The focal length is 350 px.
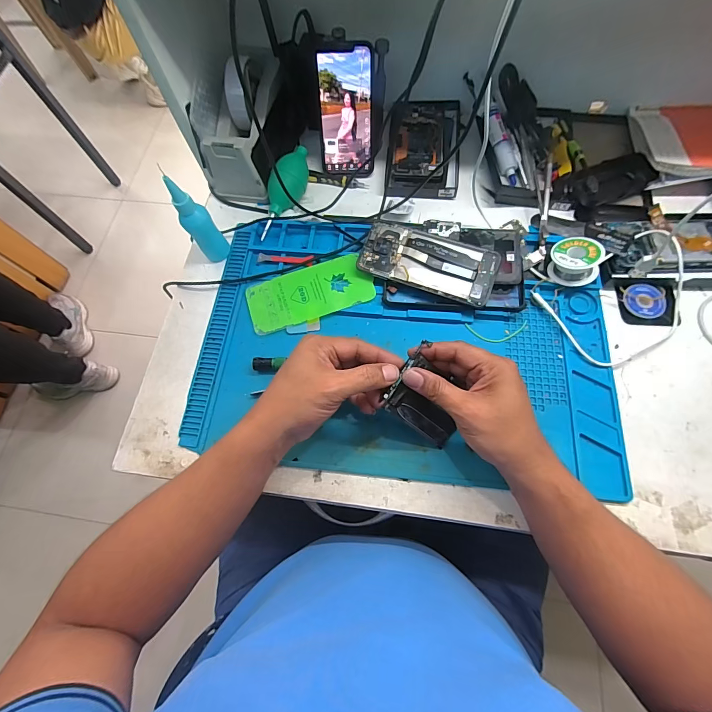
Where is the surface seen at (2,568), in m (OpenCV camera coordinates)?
(-1.206, 0.725, 1.210)

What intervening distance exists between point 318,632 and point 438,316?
0.33 meters

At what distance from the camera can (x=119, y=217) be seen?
145.6 centimetres

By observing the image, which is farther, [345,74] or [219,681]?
[345,74]

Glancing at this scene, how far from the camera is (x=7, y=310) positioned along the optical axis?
109.1 centimetres

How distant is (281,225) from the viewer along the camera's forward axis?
1.603ft

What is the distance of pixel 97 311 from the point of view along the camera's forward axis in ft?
4.43

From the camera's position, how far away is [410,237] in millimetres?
444

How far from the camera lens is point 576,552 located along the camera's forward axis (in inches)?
11.57

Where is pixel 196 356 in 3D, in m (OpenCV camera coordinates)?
(-0.196, 0.000, 0.435)

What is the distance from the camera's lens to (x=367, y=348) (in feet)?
1.15

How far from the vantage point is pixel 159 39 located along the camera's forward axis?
37.2 cm

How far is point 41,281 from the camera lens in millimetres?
1273

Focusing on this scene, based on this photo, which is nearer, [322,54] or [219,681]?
[219,681]

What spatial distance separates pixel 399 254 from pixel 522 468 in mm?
275

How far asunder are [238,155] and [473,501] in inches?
19.36

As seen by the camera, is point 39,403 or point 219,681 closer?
point 219,681

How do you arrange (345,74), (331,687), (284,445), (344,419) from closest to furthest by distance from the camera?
(331,687), (284,445), (344,419), (345,74)

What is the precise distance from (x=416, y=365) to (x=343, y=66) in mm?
389

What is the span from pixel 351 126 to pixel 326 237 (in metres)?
0.15

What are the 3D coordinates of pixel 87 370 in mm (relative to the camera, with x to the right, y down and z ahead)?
(-874, 49, 1157)

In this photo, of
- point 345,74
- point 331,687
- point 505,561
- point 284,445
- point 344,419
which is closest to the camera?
point 331,687

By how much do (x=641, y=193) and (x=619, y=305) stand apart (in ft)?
0.59
